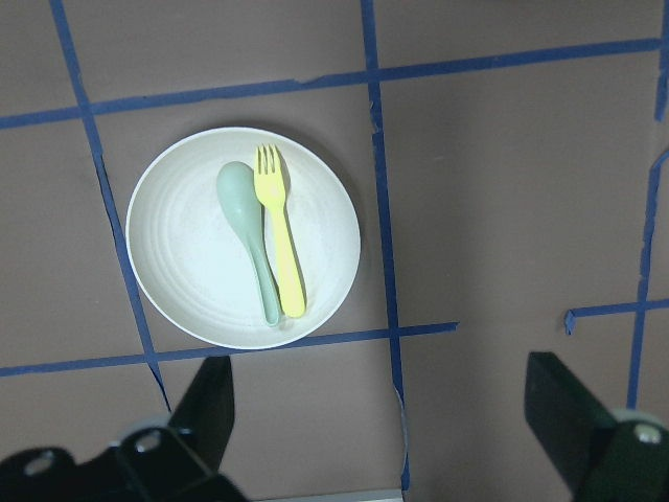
Nearer to camera: pixel <643, 384>, or pixel <129, 27>? Format: JSON
Answer:
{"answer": "pixel <129, 27>"}
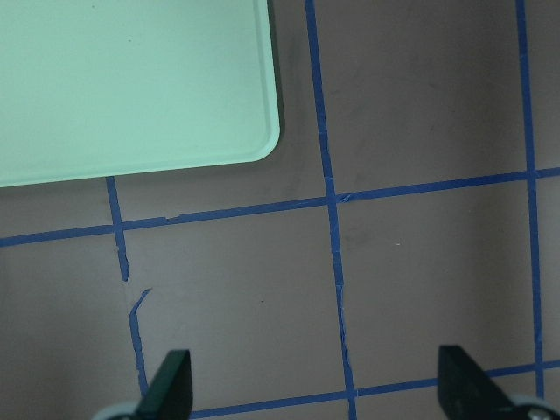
Nearer to camera: pixel <503, 343>, or pixel <43, 115>? Format: JSON
Answer:
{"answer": "pixel <43, 115>"}
